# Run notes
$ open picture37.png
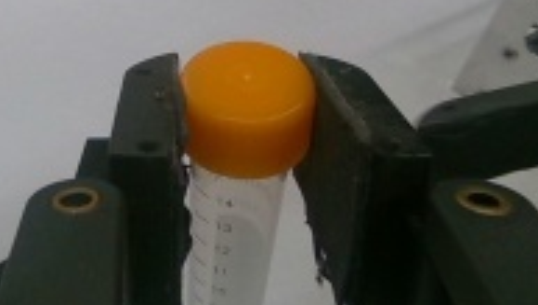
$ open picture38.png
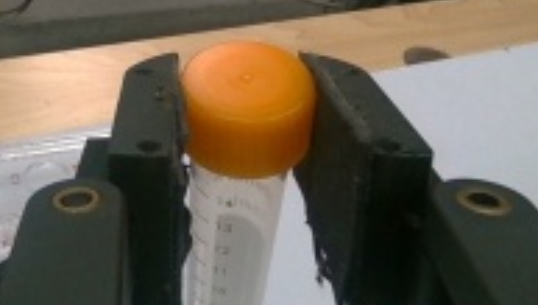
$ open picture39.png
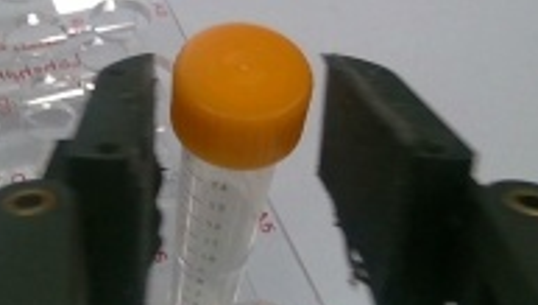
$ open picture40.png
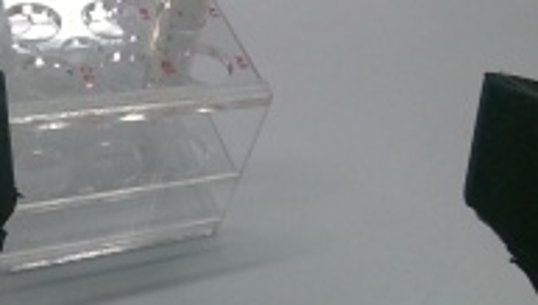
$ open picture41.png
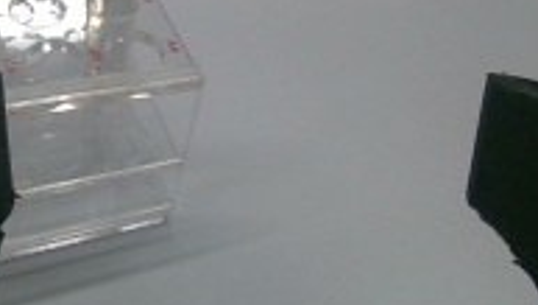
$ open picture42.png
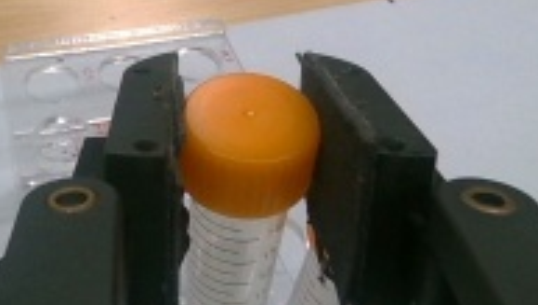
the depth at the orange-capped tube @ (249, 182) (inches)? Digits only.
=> 3.7
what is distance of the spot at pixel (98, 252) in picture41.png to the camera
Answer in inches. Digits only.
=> 8.1
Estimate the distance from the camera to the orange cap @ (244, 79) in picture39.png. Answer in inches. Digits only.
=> 3.4
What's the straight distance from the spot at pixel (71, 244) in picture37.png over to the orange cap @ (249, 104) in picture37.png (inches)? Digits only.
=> 1.4
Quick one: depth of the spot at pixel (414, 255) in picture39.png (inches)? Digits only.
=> 3.2
